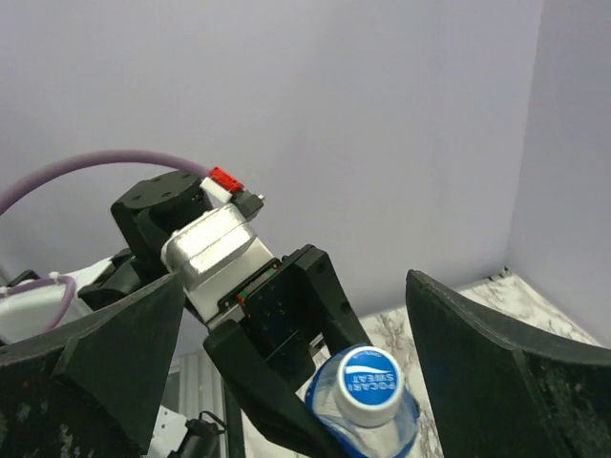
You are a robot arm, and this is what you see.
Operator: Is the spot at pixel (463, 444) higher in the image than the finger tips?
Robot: no
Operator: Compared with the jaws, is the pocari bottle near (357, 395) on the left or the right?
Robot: right
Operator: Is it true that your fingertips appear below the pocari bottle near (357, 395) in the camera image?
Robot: no
